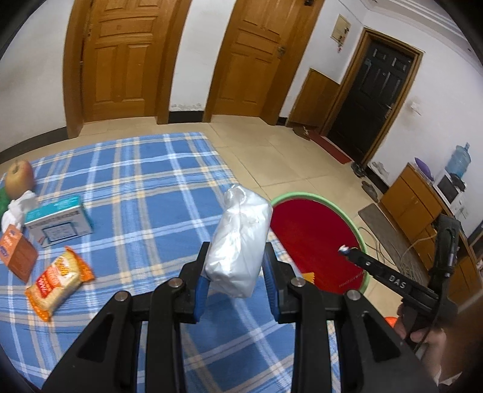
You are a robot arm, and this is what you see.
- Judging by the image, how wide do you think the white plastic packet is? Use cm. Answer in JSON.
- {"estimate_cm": 3.1}
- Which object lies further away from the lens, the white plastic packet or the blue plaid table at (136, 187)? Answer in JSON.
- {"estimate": "blue plaid table"}
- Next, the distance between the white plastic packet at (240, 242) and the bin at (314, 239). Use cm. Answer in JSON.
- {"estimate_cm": 38.5}
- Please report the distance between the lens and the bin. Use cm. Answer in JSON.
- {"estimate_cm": 43.1}
